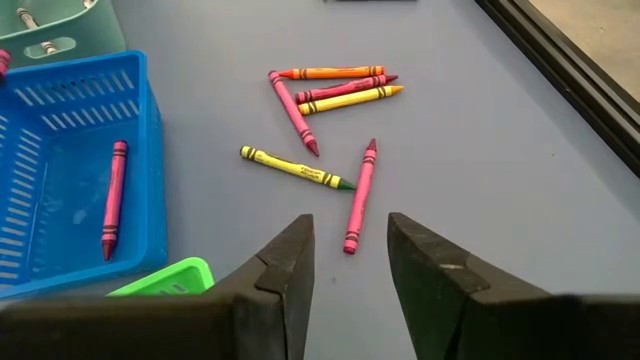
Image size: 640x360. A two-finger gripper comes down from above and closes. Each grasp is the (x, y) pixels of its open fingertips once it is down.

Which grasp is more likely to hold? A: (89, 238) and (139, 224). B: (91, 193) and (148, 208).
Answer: A

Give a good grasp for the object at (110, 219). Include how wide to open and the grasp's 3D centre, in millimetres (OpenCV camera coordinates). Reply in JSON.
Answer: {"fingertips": [[96, 200], [140, 195]], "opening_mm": 30, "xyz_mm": [-144, 13, 232]}

